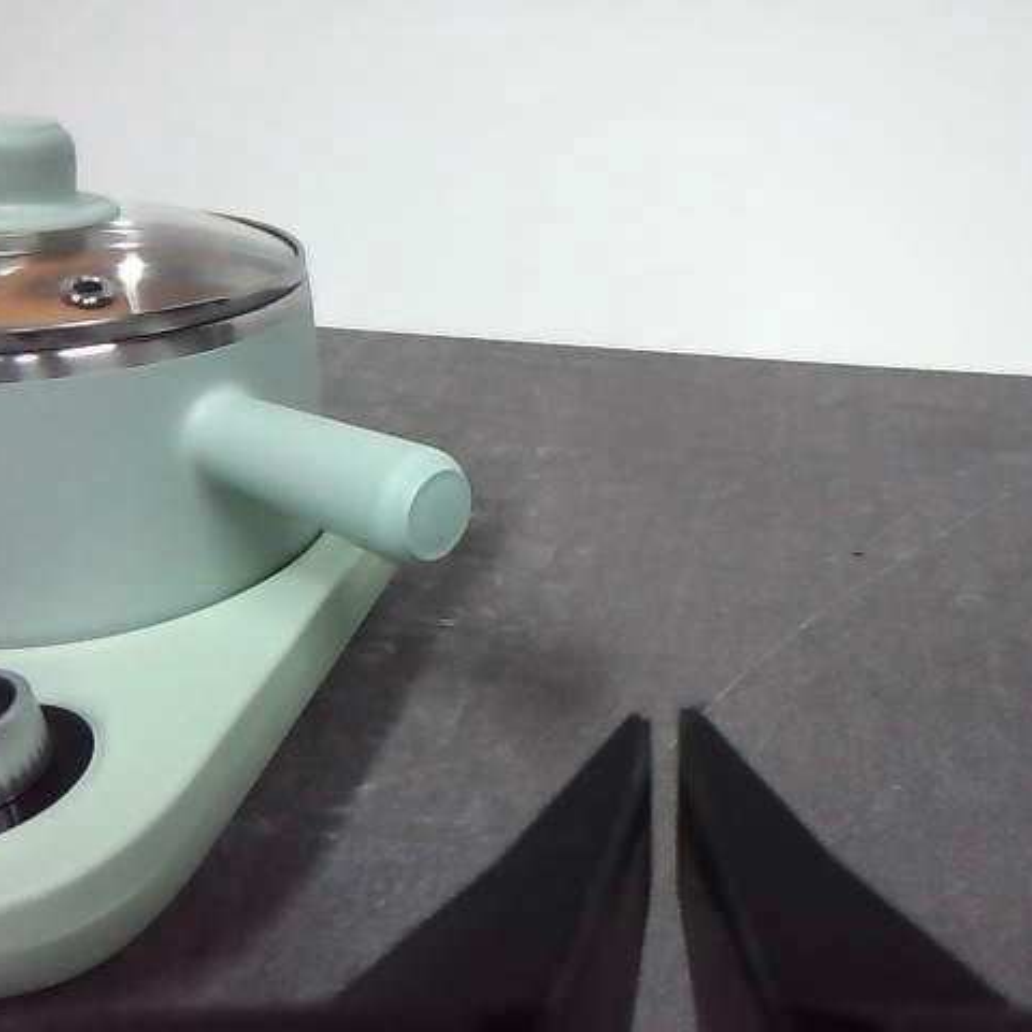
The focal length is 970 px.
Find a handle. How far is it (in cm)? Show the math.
Position in the image: (334, 471)
Edges: (310, 522), (343, 422)
Apparent span = √((343 − 310)² + (522 − 422)²) = 105 px
True span ≈ 2.8 cm
Depth = focal length × true span / apparent span = 970 × 2.8 / 105 = 25.9 cm
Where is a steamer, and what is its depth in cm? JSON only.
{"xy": [84, 484], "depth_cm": 26.5}
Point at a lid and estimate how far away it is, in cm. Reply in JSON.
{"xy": [117, 271], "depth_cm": 27.5}
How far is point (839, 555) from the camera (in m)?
0.465
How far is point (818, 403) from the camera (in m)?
0.650
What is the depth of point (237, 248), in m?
0.311
